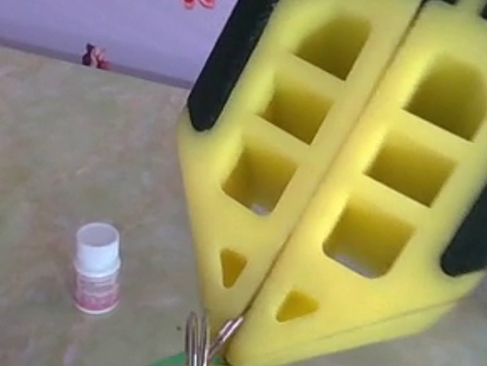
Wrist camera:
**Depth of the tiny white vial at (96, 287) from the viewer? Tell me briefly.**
It's 15.6 inches away.

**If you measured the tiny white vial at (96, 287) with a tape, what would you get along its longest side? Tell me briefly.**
Approximately 2.2 inches.

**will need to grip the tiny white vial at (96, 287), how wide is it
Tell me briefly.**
Looks like 1.1 inches.

